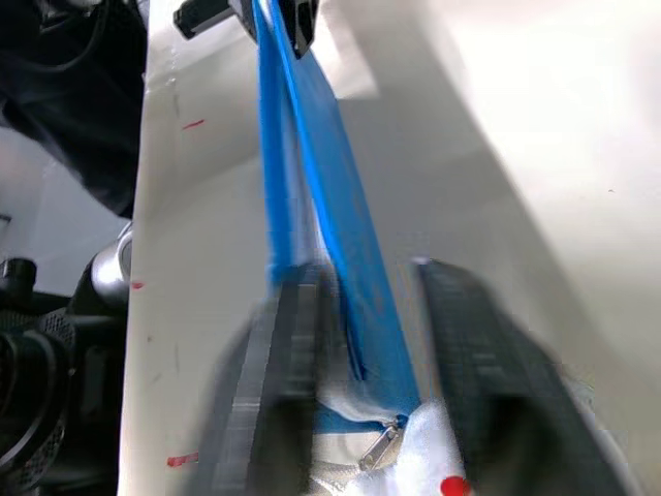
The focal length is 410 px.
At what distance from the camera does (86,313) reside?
14.24 inches

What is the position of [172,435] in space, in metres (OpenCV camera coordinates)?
(-0.068, 0.083, 0.177)

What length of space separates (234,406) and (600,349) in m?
0.125

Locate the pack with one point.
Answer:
(319,155)

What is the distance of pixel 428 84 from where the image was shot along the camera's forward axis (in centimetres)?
20.0

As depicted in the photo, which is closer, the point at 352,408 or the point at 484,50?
the point at 352,408

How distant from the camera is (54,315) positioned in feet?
1.056

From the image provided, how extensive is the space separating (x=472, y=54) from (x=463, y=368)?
184 mm

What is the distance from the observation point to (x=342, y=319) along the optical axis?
8.9 centimetres

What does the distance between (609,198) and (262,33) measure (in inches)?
5.42

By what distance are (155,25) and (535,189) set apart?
0.331 meters

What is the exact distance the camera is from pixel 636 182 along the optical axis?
0.150 m

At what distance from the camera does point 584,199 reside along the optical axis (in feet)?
0.502

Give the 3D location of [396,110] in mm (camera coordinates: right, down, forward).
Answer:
(33, -66, 199)

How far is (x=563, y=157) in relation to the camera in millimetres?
163

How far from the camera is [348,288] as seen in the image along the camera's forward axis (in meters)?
0.094

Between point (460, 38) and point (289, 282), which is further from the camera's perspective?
point (460, 38)

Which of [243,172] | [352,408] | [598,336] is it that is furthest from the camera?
[243,172]
